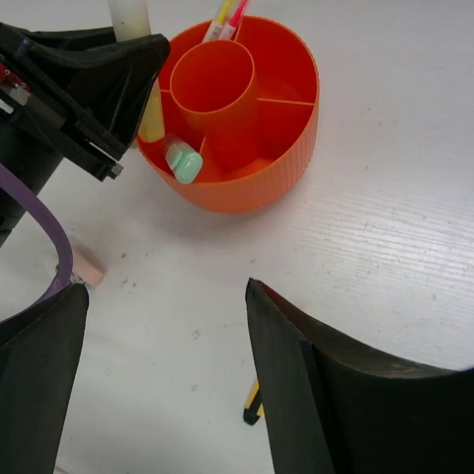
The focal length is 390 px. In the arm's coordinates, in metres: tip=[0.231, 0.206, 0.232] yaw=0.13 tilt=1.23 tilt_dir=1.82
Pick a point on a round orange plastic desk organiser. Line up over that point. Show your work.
Round orange plastic desk organiser: at (240, 98)
Where the gripper would land: (249, 337)
Gap right in the image: about 0.022 m (measured parallel to the ground, though from here the point appears left of the landing spot)
Gap up in the image: about 0.147 m
Image right, in the arm's axes = (cos(yaw), sin(yaw)) = (cos(0.13), sin(0.13)) = (0.992, 0.130)
Image up, in the arm's axes = (-sin(yaw), cos(yaw)) = (-0.130, 0.992)
Move = gap right * image right + gap up * image up = 0.022 * (0.992, 0.130) + 0.147 * (-0.130, 0.992) = (0.003, 0.149) m
Goal = tip + move = (0.231, 0.206) + (0.003, 0.149) = (0.234, 0.355) m
Distance to move = sqrt(0.003^2 + 0.149^2) = 0.149 m
Already lined up (within 0.02 m)? 0.149 >= 0.02, so no
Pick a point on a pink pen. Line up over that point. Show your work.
Pink pen: at (231, 27)
Where the gripper would land: (249, 337)
Gap right in the image: about 0.020 m (measured parallel to the ground, though from here the point appears left of the landing spot)
Gap up in the image: about 0.219 m
Image right, in the arm's axes = (cos(yaw), sin(yaw)) = (cos(0.13), sin(0.13)) = (0.992, 0.130)
Image up, in the arm's axes = (-sin(yaw), cos(yaw)) = (-0.130, 0.992)
Move = gap right * image right + gap up * image up = 0.020 * (0.992, 0.130) + 0.219 * (-0.130, 0.992) = (-0.009, 0.220) m
Goal = tip + move = (0.231, 0.206) + (-0.009, 0.220) = (0.222, 0.426) m
Distance to move = sqrt((-0.009)^2 + 0.220^2) = 0.220 m
Already lined up (within 0.02 m)? 0.220 >= 0.02, so no
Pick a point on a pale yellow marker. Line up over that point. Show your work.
Pale yellow marker: at (130, 14)
Where the gripper would land: (249, 337)
Gap right in the image: about -0.031 m
Gap up in the image: about 0.173 m
Image right, in the arm's axes = (cos(yaw), sin(yaw)) = (cos(0.13), sin(0.13)) = (0.992, 0.130)
Image up, in the arm's axes = (-sin(yaw), cos(yaw)) = (-0.130, 0.992)
Move = gap right * image right + gap up * image up = -0.031 * (0.992, 0.130) + 0.173 * (-0.130, 0.992) = (-0.053, 0.168) m
Goal = tip + move = (0.231, 0.206) + (-0.053, 0.168) = (0.178, 0.374) m
Distance to move = sqrt((-0.053)^2 + 0.168^2) = 0.176 m
Already lined up (within 0.02 m)? 0.176 >= 0.02, so no
